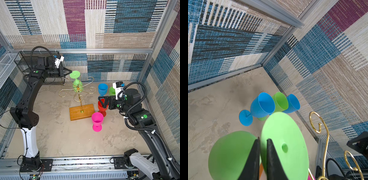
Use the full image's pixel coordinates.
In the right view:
Straight-line range from the fingertips to the foot disc at (284,140): 4 centimetres.
